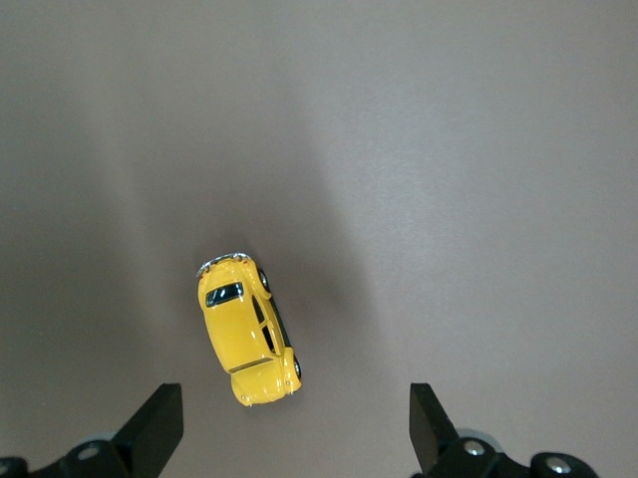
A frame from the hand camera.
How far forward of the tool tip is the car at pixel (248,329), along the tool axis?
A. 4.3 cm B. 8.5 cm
B.
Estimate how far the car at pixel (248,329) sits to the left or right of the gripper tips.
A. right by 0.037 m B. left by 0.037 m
B.
